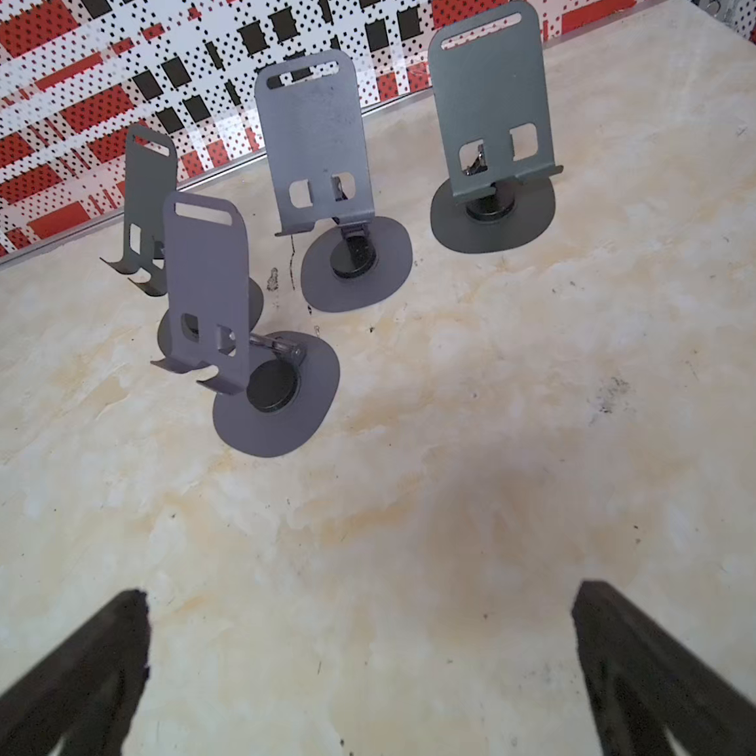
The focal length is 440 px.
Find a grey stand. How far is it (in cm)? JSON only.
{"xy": [492, 209], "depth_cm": 29.5}
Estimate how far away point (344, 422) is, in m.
0.26
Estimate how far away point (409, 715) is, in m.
0.18
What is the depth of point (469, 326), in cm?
26.4
